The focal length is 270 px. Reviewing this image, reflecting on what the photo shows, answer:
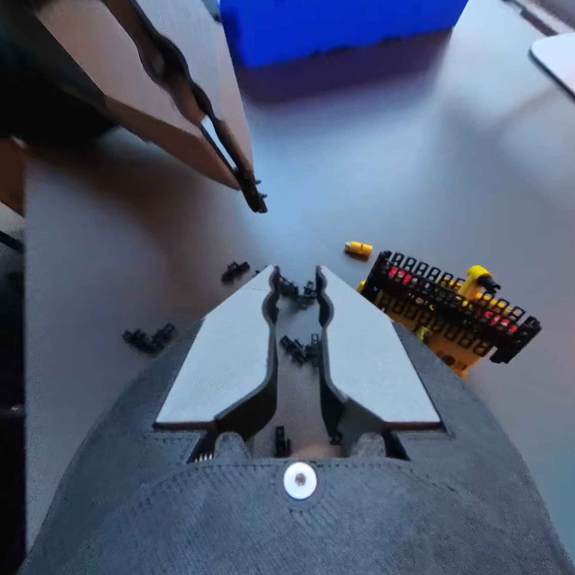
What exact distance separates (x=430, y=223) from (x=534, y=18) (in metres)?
0.377

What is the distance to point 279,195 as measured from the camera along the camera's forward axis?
0.755 feet

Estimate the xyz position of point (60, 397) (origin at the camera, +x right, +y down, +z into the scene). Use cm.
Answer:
(-13.5, 6.6, 16.7)

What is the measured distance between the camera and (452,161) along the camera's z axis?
24.5cm

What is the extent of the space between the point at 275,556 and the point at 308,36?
1.292 feet

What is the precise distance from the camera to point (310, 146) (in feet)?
0.832

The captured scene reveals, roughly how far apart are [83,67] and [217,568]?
0.170m

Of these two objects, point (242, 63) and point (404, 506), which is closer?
point (404, 506)

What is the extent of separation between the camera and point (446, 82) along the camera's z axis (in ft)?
0.954

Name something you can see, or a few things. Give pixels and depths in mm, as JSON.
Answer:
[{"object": "half-built yellow-and-black tracked lego vehicle", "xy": [448, 310], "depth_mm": 118}]

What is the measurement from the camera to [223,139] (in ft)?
0.408

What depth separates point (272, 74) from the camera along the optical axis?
29.7cm

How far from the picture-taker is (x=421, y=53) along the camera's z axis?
31.2cm

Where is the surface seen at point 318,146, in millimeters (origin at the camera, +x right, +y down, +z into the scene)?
(30, -131, 254)

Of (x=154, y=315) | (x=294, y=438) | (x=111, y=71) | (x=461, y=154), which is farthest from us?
(x=461, y=154)

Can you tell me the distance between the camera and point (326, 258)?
20.5 centimetres

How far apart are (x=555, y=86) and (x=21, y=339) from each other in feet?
2.230

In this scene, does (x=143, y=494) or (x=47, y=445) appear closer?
(x=143, y=494)
